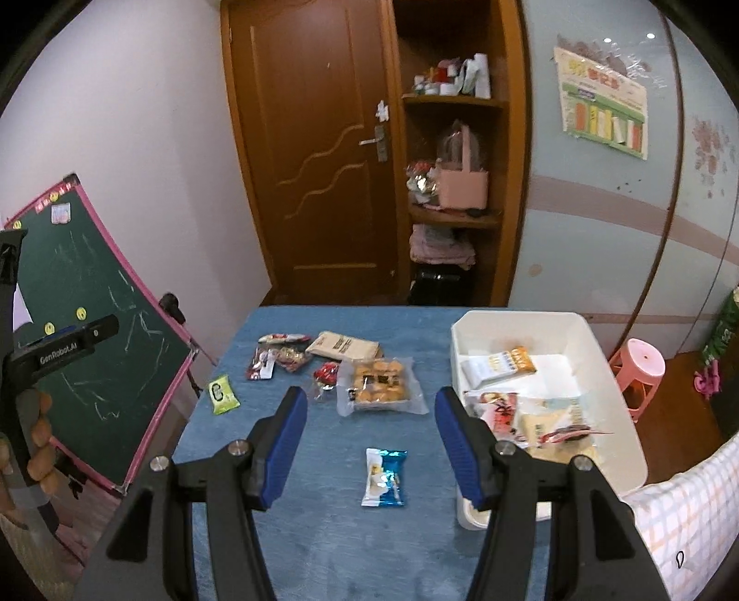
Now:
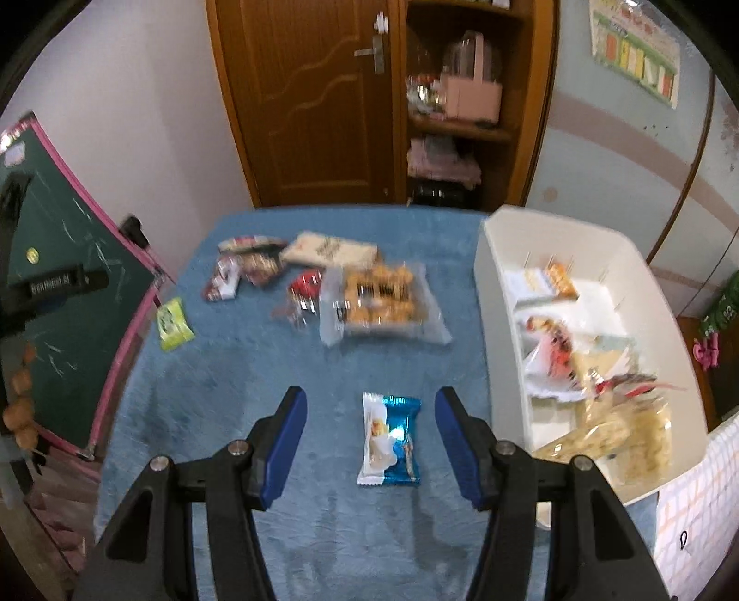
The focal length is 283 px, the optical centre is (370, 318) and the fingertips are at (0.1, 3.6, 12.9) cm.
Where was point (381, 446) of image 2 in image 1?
[377, 481]
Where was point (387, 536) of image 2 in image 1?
[381, 542]
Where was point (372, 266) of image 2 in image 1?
[374, 360]
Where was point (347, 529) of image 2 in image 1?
[352, 537]
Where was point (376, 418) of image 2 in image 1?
[375, 463]
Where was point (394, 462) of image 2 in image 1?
[386, 491]
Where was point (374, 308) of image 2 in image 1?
[375, 391]
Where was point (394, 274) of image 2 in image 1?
[389, 367]
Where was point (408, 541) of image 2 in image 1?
[398, 546]
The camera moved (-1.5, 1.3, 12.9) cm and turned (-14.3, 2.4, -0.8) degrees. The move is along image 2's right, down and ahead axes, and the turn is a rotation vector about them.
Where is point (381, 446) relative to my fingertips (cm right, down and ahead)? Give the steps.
Same point in image 1: (377, 481)
Lens distortion: too large to triangulate
Estimated depth ≈ 21.1 cm
Right of the camera ≈ 0.9 cm
Down from the camera ≈ 10.3 cm
From the fingertips = (right, down, depth) - fingertips = (0.9, 10.3, 21.1) - (0.1, 3.6, 12.9) = (0.8, 6.7, 8.2) cm
Between the fingers? no
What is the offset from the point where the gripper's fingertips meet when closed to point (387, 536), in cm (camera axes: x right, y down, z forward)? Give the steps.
Same point in image 1: (381, 542)
Lens distortion: too large to triangulate
Estimated depth ≈ 17.8 cm
Right of the camera ≈ 1.4 cm
Down from the camera ≈ 17.6 cm
From the fingertips = (right, down, depth) - fingertips = (1.4, 17.6, 17.8) - (0.1, 3.6, 12.9) = (1.3, 14.0, 4.9) cm
Between the fingers? no
